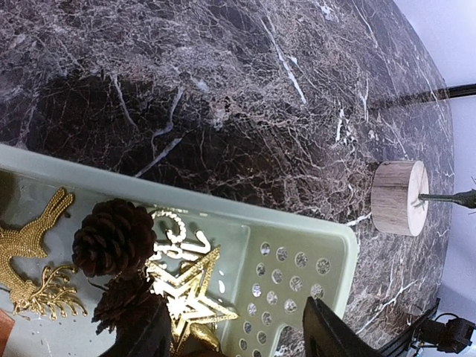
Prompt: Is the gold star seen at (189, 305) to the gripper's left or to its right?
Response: Left

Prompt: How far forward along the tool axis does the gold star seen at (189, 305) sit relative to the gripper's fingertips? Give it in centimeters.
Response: Approx. 4.1 centimeters

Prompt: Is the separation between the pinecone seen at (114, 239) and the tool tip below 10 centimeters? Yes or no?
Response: Yes

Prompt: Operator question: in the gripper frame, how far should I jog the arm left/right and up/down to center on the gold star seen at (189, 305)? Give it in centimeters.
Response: Left by 3.0 centimeters; down by 4.7 centimeters

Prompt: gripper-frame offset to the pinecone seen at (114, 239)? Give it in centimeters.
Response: Left by 5.2 centimeters; up by 2.3 centimeters; forward by 1.7 centimeters

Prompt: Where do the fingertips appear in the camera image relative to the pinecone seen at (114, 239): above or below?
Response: Below

